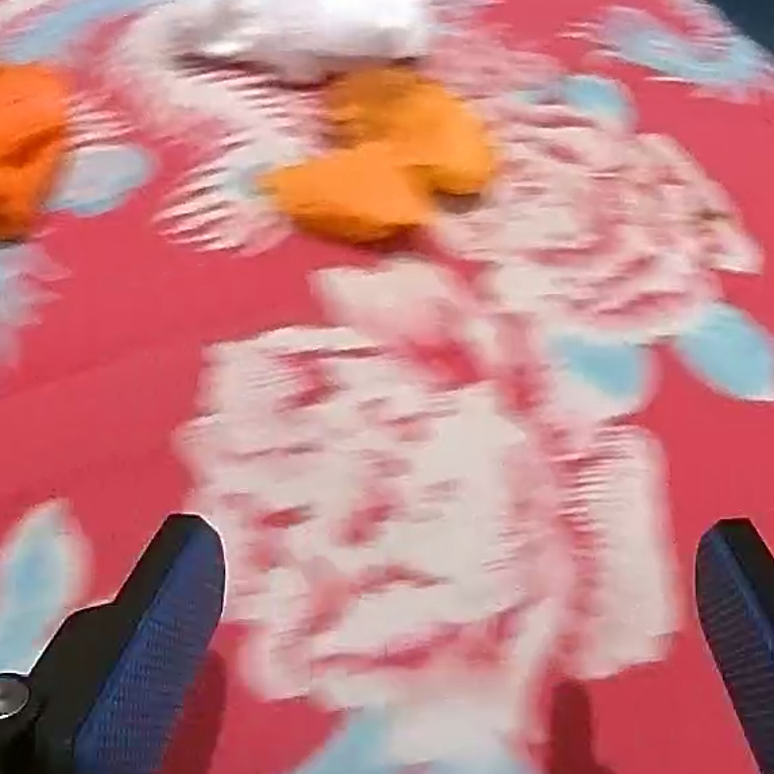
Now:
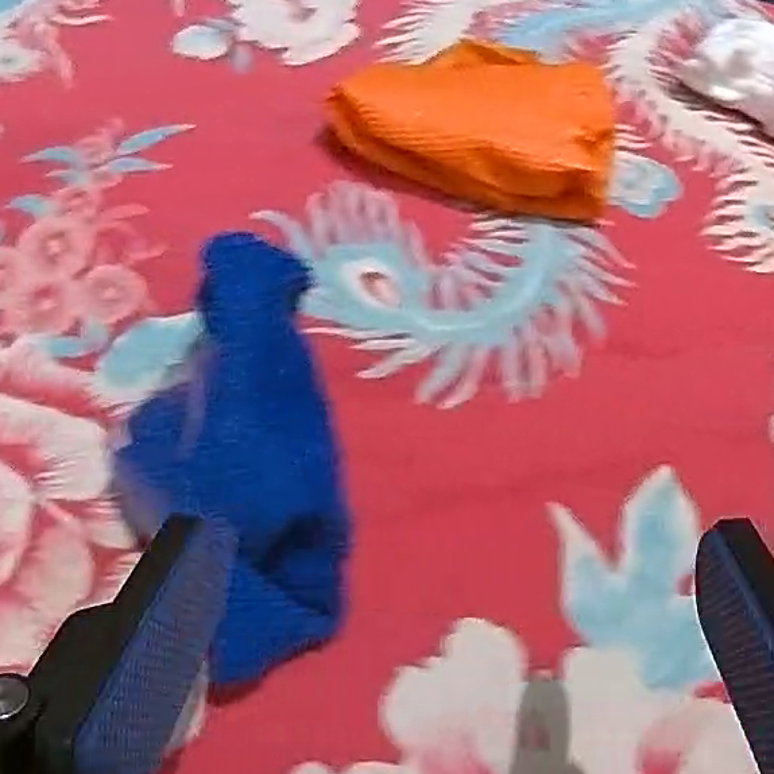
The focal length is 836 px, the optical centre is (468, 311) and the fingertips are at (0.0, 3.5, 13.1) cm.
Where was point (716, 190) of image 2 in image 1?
[192, 162]
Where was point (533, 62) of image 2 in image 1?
[0, 75]
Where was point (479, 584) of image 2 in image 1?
out of view
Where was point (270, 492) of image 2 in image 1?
out of view
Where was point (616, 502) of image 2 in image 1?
out of view
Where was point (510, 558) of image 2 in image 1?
out of view
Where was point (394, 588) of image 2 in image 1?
out of view
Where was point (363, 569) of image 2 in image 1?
out of view
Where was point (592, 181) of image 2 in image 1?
[1, 198]
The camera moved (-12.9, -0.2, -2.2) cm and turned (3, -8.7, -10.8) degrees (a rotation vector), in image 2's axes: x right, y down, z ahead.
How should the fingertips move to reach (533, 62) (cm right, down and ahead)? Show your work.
Match in image 1: (0, 75)
Lens distortion: too large to triangulate
Estimated depth ≈ 28.4 cm
Right of the camera ≈ 2.3 cm
Down from the camera ≈ -8.7 cm
From the fingertips = (right, down, depth) − fingertips = (2.3, -8.7, 28.4) − (0.0, 3.5, 13.1) = (2.3, -12.2, 15.3) cm
Between the fingers? no
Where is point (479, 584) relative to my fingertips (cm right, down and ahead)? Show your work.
Match in image 1: out of view, so can't triangulate
Estimated depth ≈ 17.9 cm
Right of the camera ≈ 0.2 cm
Down from the camera ≈ 6.1 cm
From the fingertips = (right, down, depth) − fingertips = (0.2, 6.1, 17.9) − (0.0, 3.5, 13.1) = (0.2, 2.6, 4.8) cm
Between the fingers? no
